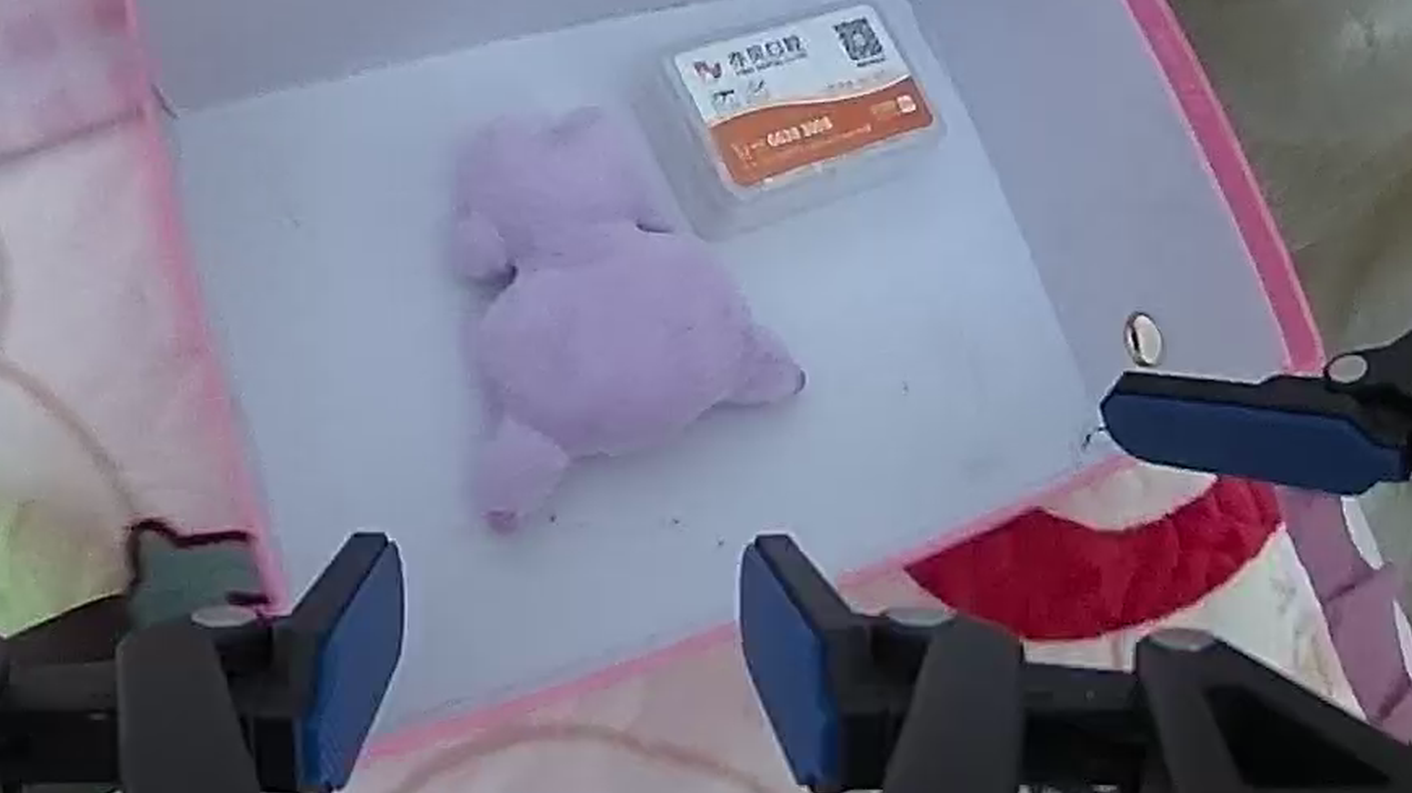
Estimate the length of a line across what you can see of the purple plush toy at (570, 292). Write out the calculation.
Real size ≈ 10.5 cm
Opposite edges: (492, 124), (644, 448)
Size in the image = √((644 - 492)² + (448 - 124)²) = 358 px
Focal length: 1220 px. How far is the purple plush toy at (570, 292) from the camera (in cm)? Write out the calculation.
Depth = focal length × real size / size in the image = 1220 × 10.5 / 358 = 35.8 cm
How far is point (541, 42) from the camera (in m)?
0.399
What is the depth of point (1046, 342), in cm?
40.1
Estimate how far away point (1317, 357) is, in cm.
29.0
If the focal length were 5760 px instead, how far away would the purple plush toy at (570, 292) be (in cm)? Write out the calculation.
Depth = focal length × real size / size in the image = 5760 × 10.5 / 358 = 168.9 cm
